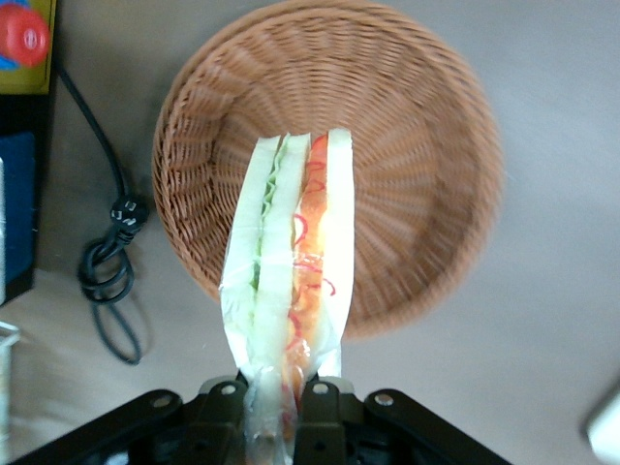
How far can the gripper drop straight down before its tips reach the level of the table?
230 millimetres
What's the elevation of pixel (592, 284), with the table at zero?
0 millimetres
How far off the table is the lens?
362 millimetres
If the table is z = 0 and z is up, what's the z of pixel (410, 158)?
15 millimetres
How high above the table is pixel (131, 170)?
0 millimetres
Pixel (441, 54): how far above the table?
56 millimetres
